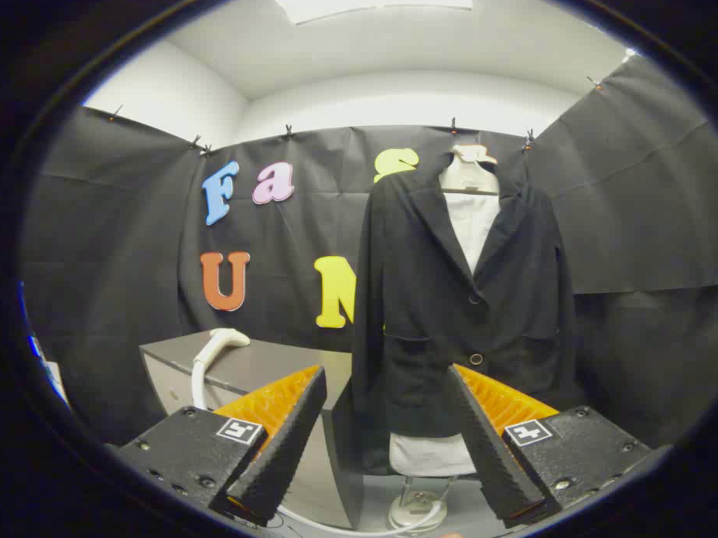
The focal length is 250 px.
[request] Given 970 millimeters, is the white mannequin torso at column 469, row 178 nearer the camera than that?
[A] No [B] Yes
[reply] B
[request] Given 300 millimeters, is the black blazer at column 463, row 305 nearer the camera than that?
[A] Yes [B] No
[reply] B
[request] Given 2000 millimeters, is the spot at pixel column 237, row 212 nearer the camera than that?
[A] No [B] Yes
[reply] B
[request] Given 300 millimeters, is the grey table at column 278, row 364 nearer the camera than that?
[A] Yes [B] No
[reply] B
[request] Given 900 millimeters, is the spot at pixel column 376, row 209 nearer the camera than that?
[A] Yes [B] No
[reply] A
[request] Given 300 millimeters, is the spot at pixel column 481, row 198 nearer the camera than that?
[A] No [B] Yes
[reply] A
